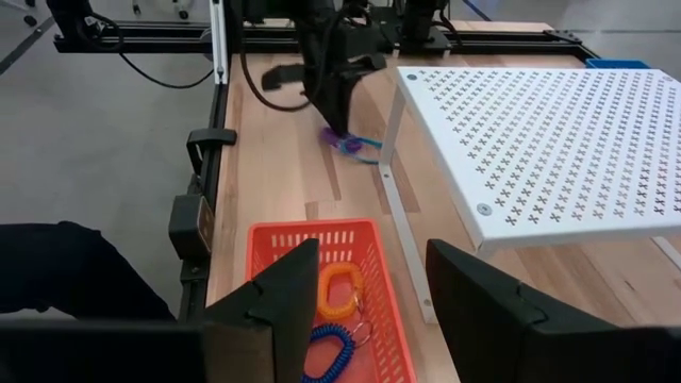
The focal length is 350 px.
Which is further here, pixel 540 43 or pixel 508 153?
pixel 540 43

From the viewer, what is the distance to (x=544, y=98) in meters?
0.34

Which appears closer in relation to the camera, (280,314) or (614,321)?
(280,314)

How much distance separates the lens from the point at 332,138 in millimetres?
479

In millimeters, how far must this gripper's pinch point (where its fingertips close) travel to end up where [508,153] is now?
207

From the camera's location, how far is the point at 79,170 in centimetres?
159.4

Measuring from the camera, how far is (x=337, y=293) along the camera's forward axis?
318 mm

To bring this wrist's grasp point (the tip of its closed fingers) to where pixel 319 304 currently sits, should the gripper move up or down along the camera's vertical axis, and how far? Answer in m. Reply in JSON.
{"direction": "down", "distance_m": 0.079}

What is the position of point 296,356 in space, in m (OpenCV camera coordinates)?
(-0.010, 0.037, 0.078)

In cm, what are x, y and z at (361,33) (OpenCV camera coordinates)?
(2.5, -19.0, 41.1)

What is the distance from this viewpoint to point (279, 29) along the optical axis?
0.68 meters

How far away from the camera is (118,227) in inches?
55.01

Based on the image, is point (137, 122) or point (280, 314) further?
point (137, 122)

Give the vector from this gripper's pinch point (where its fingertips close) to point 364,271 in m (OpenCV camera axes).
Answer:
(0.012, 0.054, 0.211)

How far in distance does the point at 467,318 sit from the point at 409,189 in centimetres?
35.5

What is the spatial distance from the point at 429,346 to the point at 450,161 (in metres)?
0.16

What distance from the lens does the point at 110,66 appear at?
2246 millimetres

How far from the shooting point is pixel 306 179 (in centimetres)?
42.6

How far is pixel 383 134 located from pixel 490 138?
230 millimetres

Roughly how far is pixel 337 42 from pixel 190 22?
401mm

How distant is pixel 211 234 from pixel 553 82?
383 millimetres

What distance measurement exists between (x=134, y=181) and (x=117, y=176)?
0.313 feet

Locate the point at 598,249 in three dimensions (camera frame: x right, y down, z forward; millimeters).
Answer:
(291, 63, 387)

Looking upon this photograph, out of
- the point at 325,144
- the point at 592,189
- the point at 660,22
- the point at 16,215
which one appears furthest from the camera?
the point at 660,22

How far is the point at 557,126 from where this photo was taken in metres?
0.30

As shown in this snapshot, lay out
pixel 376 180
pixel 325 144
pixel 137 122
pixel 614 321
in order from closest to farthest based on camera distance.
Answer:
pixel 614 321
pixel 376 180
pixel 325 144
pixel 137 122

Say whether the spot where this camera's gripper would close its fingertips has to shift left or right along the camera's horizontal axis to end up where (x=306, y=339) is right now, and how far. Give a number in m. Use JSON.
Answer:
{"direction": "left", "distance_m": 0.019}
